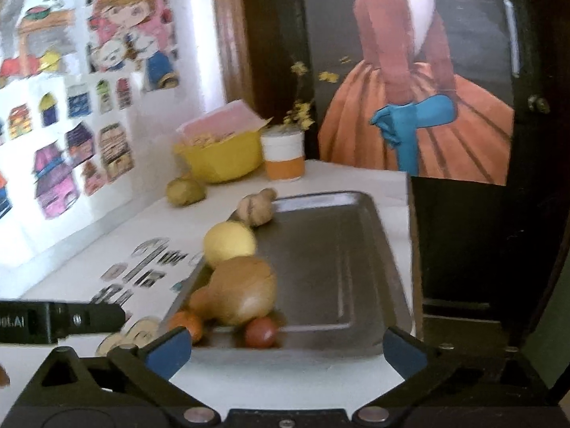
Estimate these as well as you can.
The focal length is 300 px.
Input: Looking from the camera, where would a wedge on the greenish lumpy fruit near (x=184, y=189) stop it from drifting sideways into the orange-and-white cup, left or right?
Output: right
Input: Turn the image upside down: which of the brown oval fruit near (x=243, y=292) or the orange-and-white cup would now appear higher?
Output: the brown oval fruit
Input: With one ping from a sonar on the camera, would it pick up the echo off the orange-and-white cup before the one off the small red fruit near (x=260, y=331)?
Output: no
